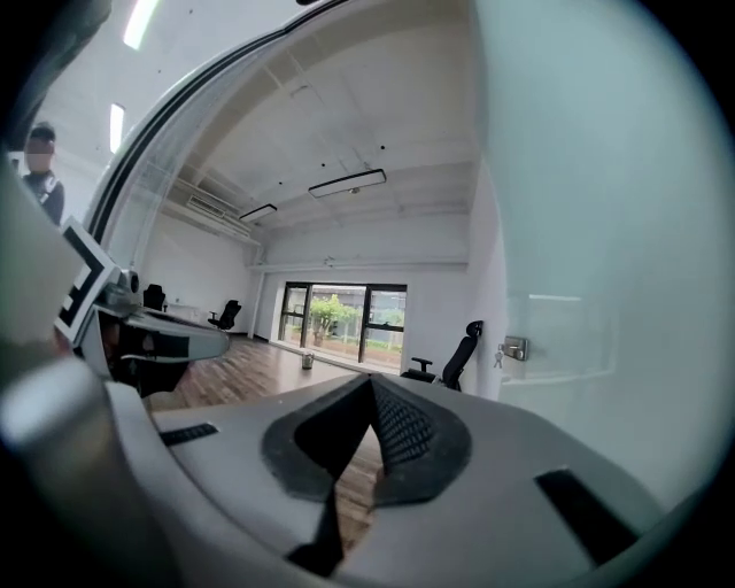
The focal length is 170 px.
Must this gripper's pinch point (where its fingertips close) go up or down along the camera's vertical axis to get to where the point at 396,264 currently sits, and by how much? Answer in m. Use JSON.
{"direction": "up", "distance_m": 0.508}

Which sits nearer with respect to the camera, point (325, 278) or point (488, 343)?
point (488, 343)

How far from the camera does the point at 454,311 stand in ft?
9.082

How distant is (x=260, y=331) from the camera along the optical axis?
4.714 m

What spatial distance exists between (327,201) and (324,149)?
1265 mm

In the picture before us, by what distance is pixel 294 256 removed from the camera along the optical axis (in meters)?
4.424

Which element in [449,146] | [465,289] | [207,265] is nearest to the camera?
[449,146]

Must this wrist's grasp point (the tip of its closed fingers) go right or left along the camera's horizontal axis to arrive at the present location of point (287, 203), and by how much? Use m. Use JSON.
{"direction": "left", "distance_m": 1.878}

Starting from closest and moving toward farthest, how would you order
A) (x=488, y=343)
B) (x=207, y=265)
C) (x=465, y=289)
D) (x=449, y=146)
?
(x=488, y=343) < (x=449, y=146) < (x=465, y=289) < (x=207, y=265)

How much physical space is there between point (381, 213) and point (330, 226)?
1.382m

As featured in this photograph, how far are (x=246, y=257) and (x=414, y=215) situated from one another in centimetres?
504.3

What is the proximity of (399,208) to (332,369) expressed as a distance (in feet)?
11.414

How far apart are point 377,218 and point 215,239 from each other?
15.022ft

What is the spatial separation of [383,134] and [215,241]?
16.539ft

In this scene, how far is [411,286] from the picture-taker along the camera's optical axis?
3.210 meters

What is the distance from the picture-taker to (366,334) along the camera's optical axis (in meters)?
3.722

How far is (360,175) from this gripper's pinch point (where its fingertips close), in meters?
2.504

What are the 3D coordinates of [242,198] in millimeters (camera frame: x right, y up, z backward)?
(-3095, 2274, -3424)

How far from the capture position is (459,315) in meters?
2.718

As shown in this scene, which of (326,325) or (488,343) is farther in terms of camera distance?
(326,325)

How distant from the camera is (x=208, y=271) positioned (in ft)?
12.412

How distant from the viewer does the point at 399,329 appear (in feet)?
11.184

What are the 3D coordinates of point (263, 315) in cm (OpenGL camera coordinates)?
(-317.2, -75.8, -474.9)

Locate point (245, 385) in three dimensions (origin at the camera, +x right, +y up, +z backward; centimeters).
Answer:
(-164.4, -127.0, -185.3)

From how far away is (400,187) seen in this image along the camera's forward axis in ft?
9.208

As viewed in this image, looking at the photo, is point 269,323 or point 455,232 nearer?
point 455,232

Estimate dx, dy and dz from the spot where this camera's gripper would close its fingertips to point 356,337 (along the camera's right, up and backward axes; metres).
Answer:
(-0.262, -1.005, -3.717)
